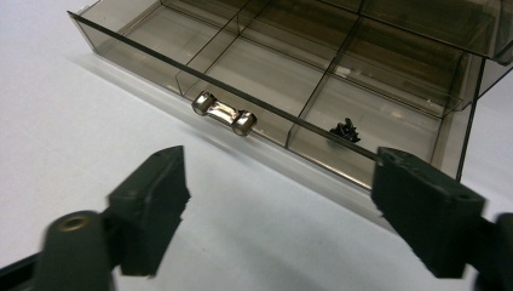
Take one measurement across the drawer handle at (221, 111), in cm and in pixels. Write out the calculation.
Real span ≈ 3.3 cm
Edges: (196, 99), (252, 127)
Span in the image = √((252 − 196)² + (127 − 99)²) = 63 px
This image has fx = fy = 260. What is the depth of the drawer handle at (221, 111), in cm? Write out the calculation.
Distance = focal length × real span ÷ span in the image = 260 × 3.3 ÷ 63 = 13.6 cm
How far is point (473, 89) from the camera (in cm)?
15.0
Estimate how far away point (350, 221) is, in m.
0.127
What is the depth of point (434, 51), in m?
0.190
